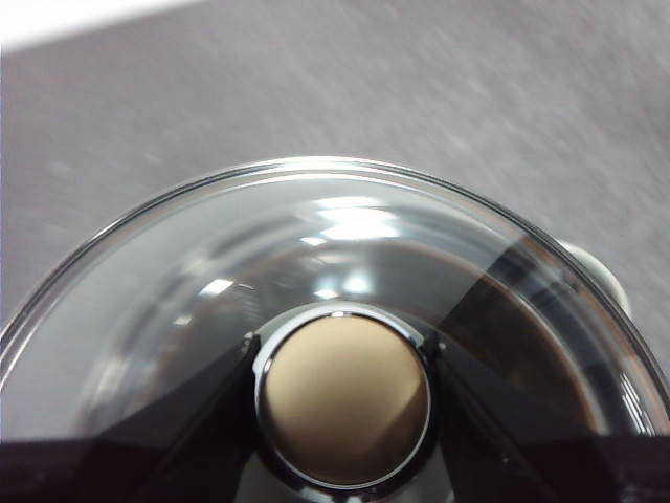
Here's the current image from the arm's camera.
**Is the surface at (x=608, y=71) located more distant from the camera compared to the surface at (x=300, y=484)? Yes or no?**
yes

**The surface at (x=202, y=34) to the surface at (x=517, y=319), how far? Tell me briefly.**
Straight line: 50.7 centimetres.

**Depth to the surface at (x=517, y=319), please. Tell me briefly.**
About 16.3 centimetres from the camera.

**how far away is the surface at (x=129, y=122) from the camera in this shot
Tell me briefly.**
46.6 centimetres, roughly.

